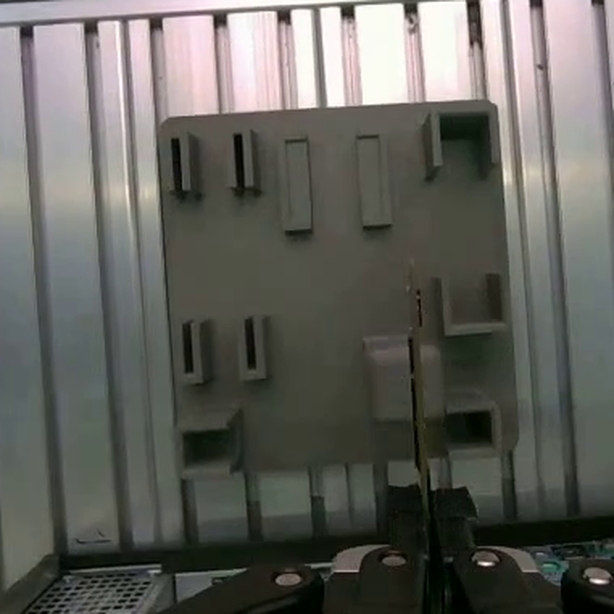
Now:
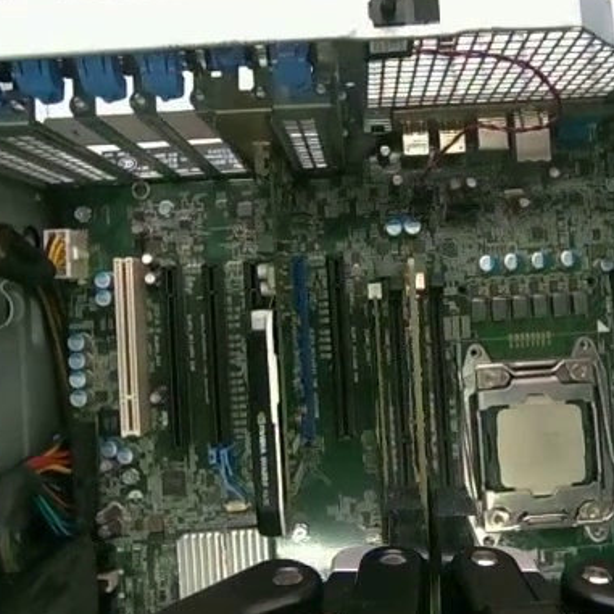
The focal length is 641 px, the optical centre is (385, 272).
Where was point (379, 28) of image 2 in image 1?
out of view
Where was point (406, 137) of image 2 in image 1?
hidden
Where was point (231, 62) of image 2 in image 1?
out of view
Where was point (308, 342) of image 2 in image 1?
out of view
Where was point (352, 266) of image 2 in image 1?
out of view
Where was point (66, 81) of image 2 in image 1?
out of view
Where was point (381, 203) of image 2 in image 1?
out of view
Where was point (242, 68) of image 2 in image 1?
out of view
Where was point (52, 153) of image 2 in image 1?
out of view
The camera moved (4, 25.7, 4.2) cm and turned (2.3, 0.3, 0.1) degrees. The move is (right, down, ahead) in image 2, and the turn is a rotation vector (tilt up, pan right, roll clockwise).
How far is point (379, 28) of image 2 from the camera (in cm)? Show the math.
Same point in image 1: out of view, so can't triangulate
Depth by eye ≈ 17.7 cm
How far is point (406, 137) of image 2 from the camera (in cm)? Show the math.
Same point in image 1: hidden, so can't triangulate
Depth by eye ≈ 31.2 cm
